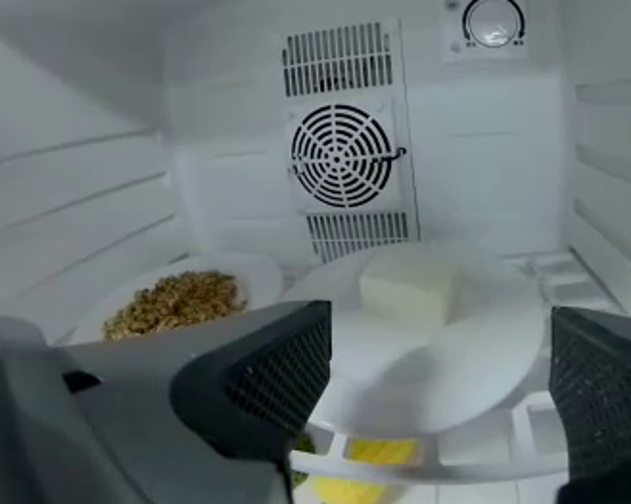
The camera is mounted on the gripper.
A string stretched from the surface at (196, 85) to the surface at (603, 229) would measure 13.4 inches.
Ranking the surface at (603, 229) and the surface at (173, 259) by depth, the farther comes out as the surface at (173, 259).
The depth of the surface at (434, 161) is 7.6 inches.
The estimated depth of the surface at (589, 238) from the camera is 5.2 inches.
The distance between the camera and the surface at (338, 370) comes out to 5.7 inches.
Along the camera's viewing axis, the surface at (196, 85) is 9.7 inches out.
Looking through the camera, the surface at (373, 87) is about 7.3 inches away.
